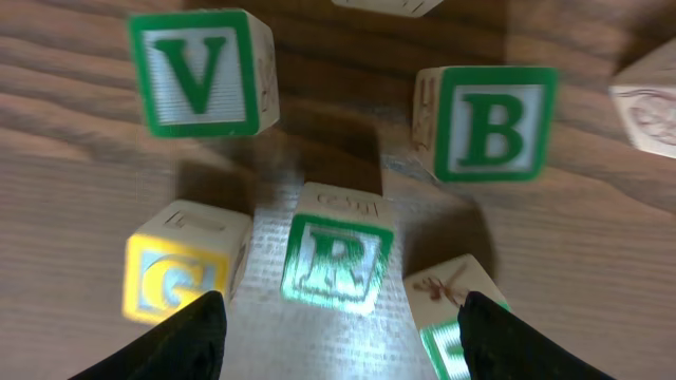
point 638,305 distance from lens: 14.3 cm
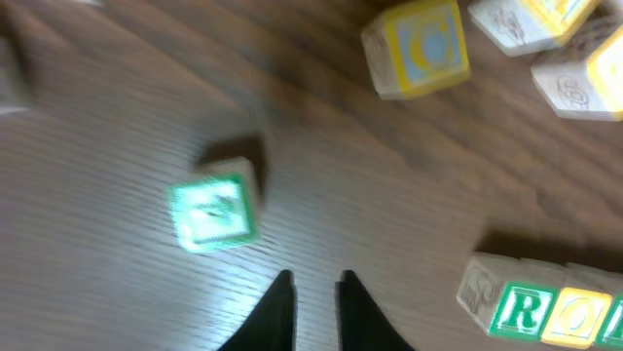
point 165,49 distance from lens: 13.9 cm
